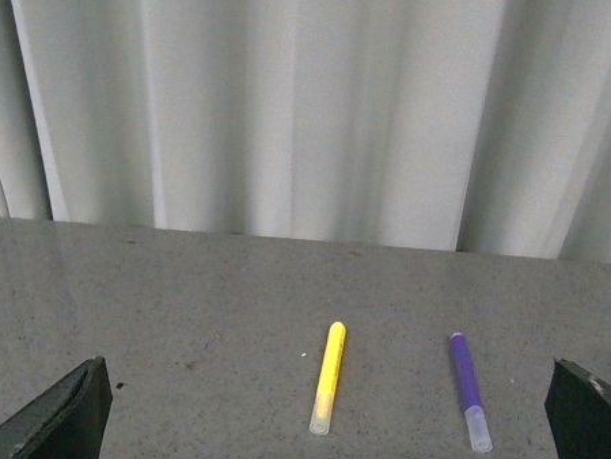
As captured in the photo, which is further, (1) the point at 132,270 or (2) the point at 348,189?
(2) the point at 348,189

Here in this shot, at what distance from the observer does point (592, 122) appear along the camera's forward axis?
614mm

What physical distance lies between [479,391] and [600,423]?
41.8cm

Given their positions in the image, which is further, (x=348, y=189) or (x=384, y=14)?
(x=348, y=189)

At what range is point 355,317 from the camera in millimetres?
560

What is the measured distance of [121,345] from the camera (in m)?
0.493

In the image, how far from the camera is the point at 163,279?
60.1cm

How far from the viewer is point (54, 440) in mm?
75

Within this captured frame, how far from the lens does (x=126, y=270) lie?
611mm

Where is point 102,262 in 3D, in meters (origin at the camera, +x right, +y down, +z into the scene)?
(-0.239, 0.039, 0.623)

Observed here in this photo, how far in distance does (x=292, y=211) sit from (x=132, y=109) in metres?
0.224

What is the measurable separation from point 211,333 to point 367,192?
0.286m

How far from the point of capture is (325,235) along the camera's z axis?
70.3 cm

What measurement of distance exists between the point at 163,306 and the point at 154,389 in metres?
0.123

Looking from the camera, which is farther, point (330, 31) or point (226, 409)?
point (330, 31)

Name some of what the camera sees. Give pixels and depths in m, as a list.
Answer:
- yellow pen (327, 378): 0.463 m
- purple pen (467, 372): 0.484 m

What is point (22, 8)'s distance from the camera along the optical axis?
55.4 centimetres

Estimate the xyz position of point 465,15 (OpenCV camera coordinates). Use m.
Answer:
(0.156, -0.209, 0.556)
